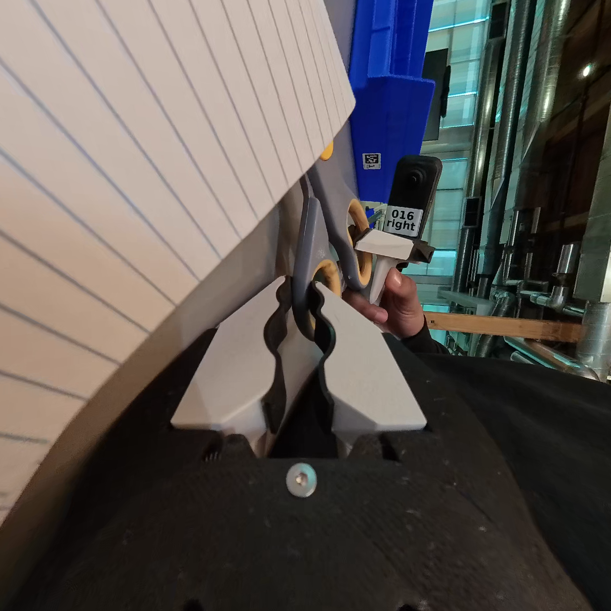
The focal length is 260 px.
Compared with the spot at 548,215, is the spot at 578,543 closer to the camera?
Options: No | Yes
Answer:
Yes
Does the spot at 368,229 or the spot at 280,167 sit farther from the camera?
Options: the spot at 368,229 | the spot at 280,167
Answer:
the spot at 368,229
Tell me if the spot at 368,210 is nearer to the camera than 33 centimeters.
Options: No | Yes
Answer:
No
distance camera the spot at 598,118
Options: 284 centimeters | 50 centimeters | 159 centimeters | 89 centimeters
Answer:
284 centimeters
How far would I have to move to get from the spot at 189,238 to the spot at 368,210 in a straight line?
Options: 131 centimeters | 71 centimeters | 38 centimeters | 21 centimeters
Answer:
71 centimeters
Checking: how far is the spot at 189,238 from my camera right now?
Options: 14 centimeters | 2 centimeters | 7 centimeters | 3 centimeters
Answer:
7 centimeters
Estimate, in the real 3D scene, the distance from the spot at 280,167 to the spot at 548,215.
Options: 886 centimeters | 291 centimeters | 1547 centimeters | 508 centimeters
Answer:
508 centimeters
